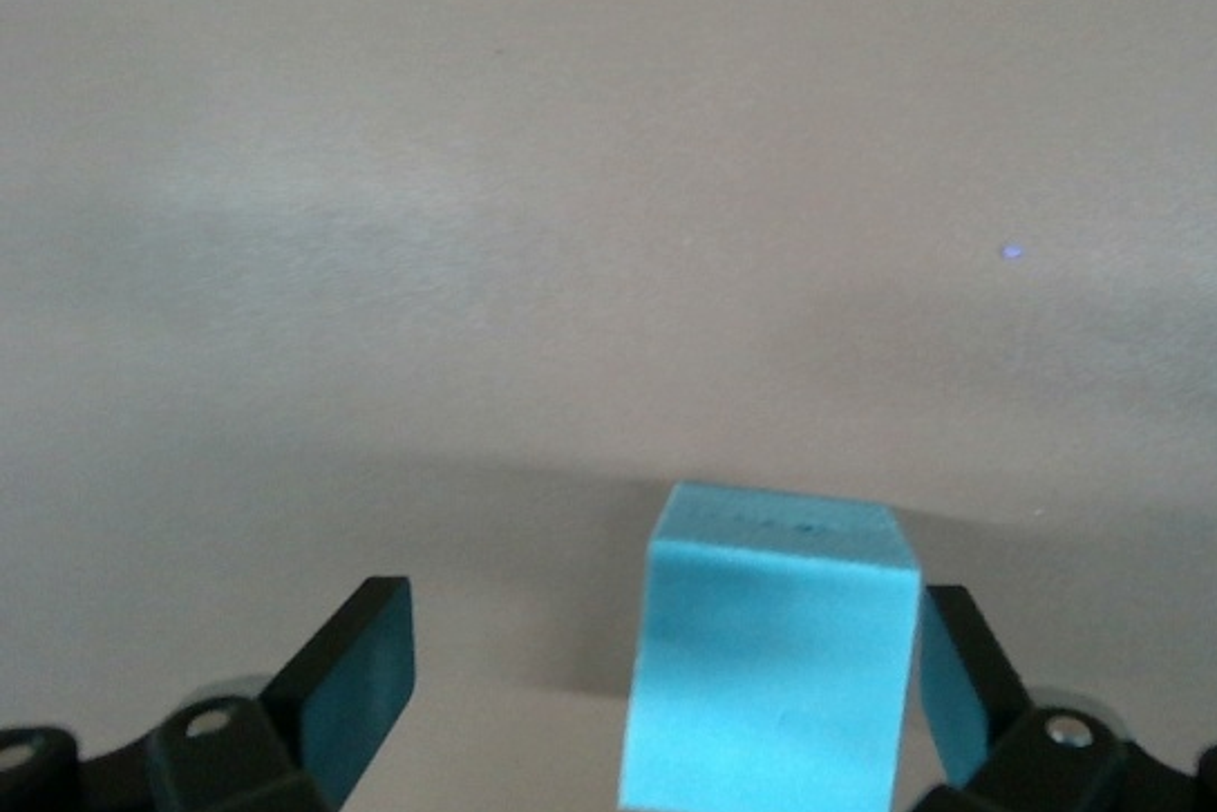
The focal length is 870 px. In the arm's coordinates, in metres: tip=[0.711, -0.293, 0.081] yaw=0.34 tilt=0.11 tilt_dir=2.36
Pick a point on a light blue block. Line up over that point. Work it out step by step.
Light blue block: pixel (784, 598)
Where the gripper would land: (682, 584)
Gap right in the image ~ 0.022 m
Gap up in the image ~ -0.004 m
Image right, in the arm's axes = (cos(yaw), sin(yaw)) = (cos(0.34), sin(0.34)) = (0.943, 0.333)
Image up, in the arm's axes = (-sin(yaw), cos(yaw)) = (-0.333, 0.943)
Move = gap right * image right + gap up * image up = 0.022 * (0.943, 0.333) + (-0.004) * (-0.333, 0.943) = (0.022, 0.004) m
Goal = tip + move = (0.711, -0.293) + (0.022, 0.004) = (0.733, -0.289) m
Length of the move = sqrt(0.022**2 + 0.004**2) = 0.022 m
Already lined up (within 0.02 m)? 0.022 >= 0.02, so no
